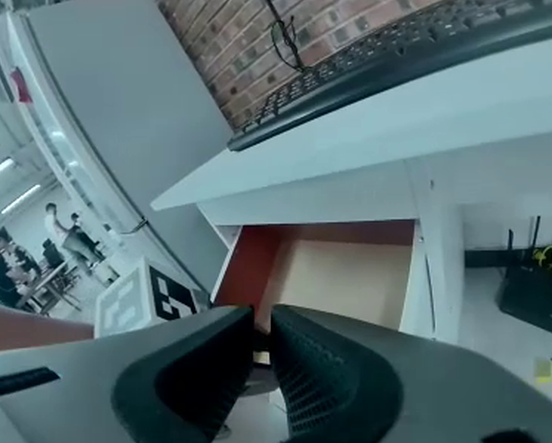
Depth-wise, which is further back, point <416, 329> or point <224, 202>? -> Point <224, 202>.
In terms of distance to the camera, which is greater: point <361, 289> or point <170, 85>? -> Point <170, 85>.
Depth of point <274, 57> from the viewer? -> 604 mm.
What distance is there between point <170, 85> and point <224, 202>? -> 630 mm.
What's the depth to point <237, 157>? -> 221 mm.
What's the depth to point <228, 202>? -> 292 mm.
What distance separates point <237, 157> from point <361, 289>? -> 245 mm.
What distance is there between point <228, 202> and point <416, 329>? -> 251 mm.
